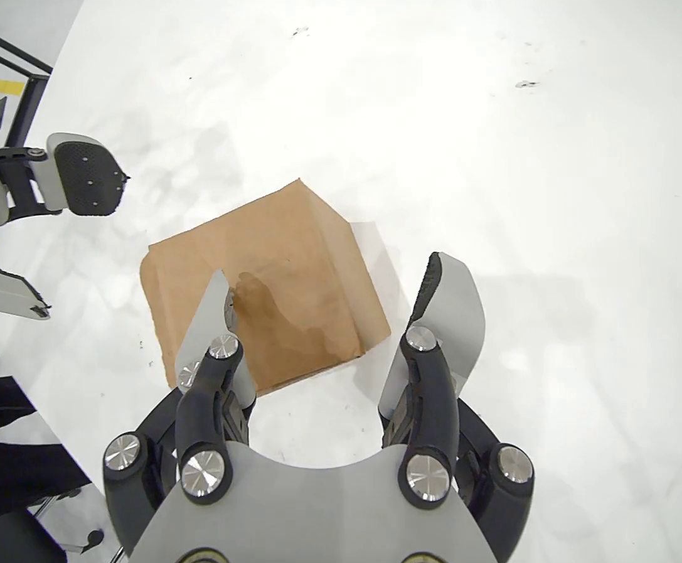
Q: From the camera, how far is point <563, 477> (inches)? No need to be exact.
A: 6
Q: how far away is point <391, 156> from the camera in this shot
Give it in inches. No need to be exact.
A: 8
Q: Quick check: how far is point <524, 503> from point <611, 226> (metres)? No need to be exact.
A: 0.16
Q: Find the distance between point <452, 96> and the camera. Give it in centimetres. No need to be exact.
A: 19
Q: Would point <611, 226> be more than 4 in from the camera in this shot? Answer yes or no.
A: yes
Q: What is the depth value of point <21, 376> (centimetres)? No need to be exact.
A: 32
